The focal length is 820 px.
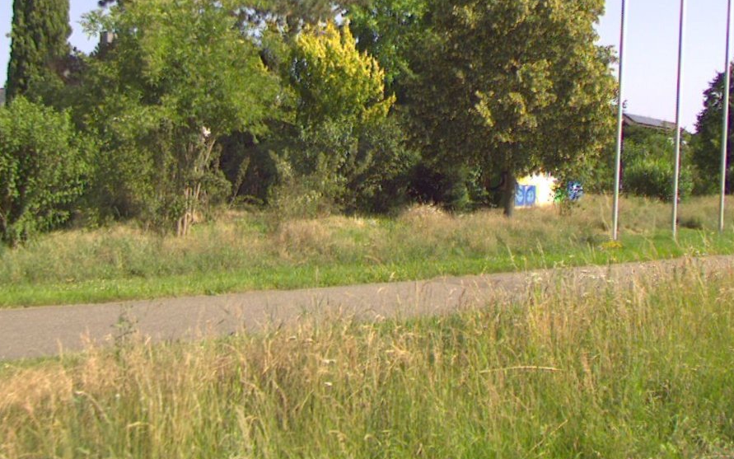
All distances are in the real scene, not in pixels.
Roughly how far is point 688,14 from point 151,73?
14.2 m

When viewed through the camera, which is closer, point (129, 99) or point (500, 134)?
point (129, 99)

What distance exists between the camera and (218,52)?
14.6 meters

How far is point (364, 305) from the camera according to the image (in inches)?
335

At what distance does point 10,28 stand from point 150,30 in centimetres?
1805

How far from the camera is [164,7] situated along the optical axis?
1457cm

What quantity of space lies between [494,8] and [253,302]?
46.6 feet

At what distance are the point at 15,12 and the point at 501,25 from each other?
1856cm

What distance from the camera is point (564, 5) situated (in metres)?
19.7

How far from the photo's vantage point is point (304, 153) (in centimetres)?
2025

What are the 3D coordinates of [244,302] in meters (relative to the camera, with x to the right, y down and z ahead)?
(-1.27, 0.72, 8.37)

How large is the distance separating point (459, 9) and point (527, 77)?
7.97 feet

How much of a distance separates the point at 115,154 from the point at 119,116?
18.1ft

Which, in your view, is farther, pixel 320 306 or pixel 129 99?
pixel 129 99

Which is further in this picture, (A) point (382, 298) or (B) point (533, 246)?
(B) point (533, 246)

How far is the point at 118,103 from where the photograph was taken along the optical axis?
13349 mm

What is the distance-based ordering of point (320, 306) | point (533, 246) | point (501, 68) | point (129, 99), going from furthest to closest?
1. point (501, 68)
2. point (533, 246)
3. point (129, 99)
4. point (320, 306)

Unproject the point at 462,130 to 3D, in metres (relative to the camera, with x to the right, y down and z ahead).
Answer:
(2.37, -2.44, 21.13)

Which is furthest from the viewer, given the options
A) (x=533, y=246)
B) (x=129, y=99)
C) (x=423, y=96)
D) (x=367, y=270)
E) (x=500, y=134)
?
(x=423, y=96)

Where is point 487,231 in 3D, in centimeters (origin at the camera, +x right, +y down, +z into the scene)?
(216, 2, 1545)

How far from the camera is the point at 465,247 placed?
47.1 feet

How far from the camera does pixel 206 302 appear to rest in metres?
8.30

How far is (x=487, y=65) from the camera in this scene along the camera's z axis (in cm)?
2187
